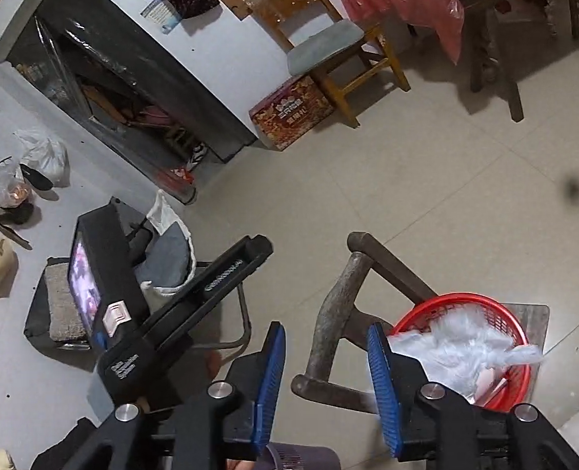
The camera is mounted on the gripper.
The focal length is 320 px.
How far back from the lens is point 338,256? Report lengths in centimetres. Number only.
114.7
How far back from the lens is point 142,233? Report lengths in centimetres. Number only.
131.6
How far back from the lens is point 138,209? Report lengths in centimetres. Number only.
202.8
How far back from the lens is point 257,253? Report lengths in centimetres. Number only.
19.5
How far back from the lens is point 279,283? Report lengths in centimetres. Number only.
126.8
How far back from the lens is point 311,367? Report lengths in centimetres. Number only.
39.9
